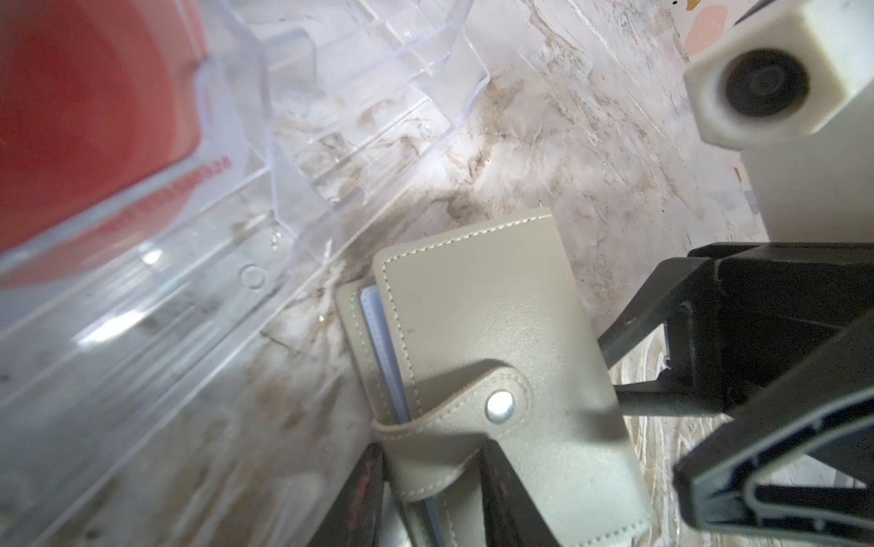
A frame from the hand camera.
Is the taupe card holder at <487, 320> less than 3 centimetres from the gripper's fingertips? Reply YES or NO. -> NO
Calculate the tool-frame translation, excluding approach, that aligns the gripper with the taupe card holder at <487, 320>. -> right 1.7 centimetres; up 3.6 centimetres
